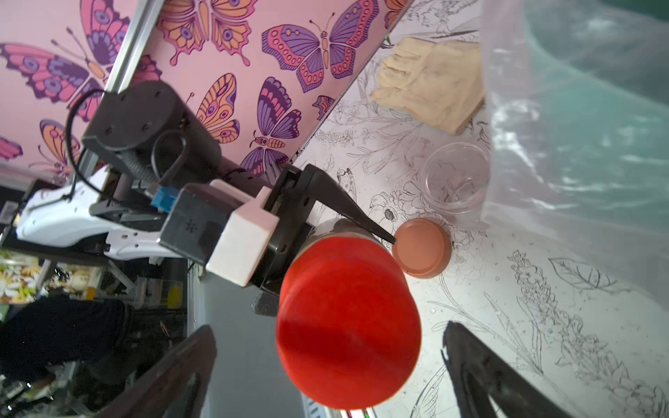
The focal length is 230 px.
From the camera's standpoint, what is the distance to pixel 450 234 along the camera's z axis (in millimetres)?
340

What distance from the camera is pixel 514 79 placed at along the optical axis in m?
0.09

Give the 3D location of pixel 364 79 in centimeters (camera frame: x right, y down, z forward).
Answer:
(8.5, -27.8, 55.8)

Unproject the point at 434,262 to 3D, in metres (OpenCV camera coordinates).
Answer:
(0.147, 0.075, 0.327)

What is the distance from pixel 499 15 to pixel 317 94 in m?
0.61

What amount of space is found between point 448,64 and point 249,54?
16.47 inches

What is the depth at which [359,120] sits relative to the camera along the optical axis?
1.749 feet

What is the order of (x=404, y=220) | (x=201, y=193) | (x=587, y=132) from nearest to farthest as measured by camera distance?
1. (x=587, y=132)
2. (x=201, y=193)
3. (x=404, y=220)

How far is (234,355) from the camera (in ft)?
1.95

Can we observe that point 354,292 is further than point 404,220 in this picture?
No

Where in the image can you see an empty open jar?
(454, 182)

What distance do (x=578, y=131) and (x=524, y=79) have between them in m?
0.02

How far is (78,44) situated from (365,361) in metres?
0.66

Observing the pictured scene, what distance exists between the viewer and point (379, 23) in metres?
0.60

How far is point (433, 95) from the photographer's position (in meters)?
0.41

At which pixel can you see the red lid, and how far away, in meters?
[347,325], 0.093 meters

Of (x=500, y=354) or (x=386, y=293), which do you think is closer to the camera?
(x=386, y=293)

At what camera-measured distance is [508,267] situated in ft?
0.94

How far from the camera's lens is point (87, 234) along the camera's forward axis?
32.0 centimetres

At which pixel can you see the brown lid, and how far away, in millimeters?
(421, 248), 345 millimeters
